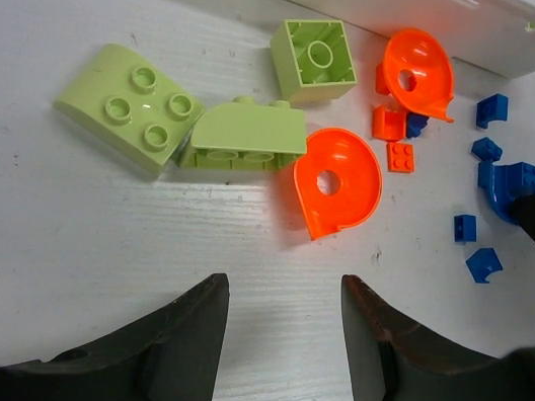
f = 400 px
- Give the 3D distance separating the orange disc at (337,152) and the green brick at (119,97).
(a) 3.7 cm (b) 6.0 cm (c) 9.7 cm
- (c) 9.7 cm
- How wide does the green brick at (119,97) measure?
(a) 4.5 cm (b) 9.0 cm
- (a) 4.5 cm
